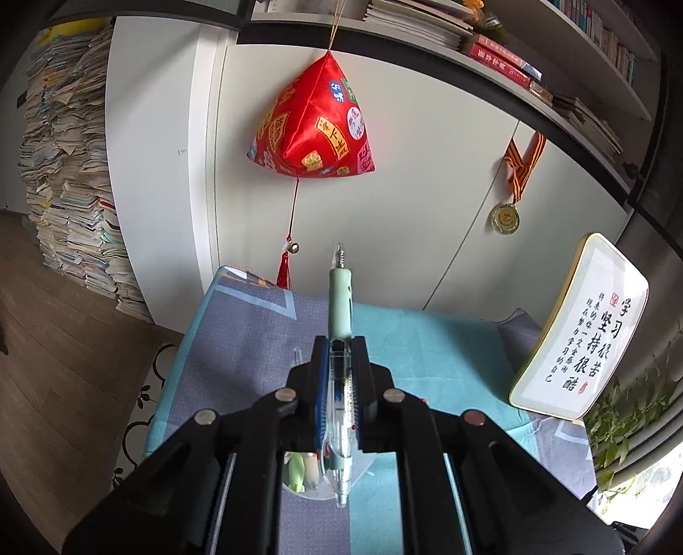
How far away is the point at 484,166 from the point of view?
40.2 centimetres

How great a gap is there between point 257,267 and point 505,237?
57.2cm

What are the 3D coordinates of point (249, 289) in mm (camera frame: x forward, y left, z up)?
(317, 119, -13)

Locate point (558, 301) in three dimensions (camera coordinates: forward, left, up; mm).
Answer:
(232, -254, -26)

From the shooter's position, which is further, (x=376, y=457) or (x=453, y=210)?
(x=453, y=210)

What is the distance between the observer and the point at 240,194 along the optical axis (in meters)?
0.466

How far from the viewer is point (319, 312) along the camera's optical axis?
0.319m

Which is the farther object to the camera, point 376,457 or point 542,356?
point 542,356

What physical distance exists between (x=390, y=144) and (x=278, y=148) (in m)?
0.219

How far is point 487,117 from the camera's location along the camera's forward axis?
0.340 meters

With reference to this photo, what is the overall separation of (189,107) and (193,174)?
129 mm

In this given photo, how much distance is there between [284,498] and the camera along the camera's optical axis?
0.512 feet

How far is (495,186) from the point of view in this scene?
42.5 cm

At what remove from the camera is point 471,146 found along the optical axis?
38.1cm

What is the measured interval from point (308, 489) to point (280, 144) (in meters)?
0.336

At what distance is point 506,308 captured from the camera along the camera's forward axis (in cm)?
64.4

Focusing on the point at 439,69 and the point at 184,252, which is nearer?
the point at 439,69

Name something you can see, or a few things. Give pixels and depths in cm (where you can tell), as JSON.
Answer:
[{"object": "translucent pen cup", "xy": [307, 478]}, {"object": "medal", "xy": [504, 219], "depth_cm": 45.2}, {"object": "red hanging ornament", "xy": [314, 124], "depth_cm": 25.7}]
